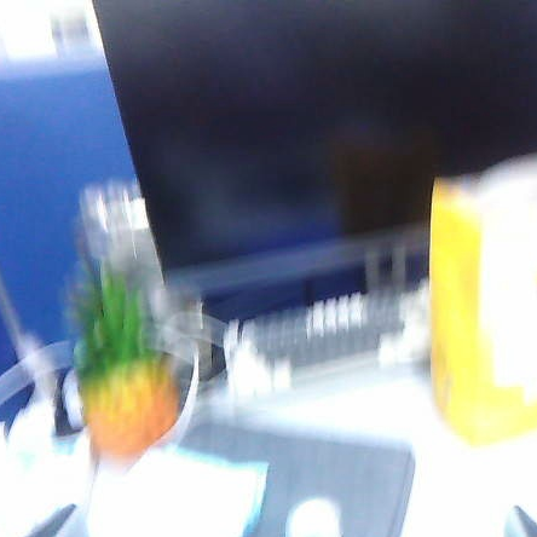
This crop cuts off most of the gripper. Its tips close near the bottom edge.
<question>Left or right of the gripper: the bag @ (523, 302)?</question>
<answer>Right</answer>
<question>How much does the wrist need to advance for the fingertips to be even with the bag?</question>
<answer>Approx. 14.3 inches</answer>
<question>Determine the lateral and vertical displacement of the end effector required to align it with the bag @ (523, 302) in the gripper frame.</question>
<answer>6.5 inches right, 6.6 inches down</answer>
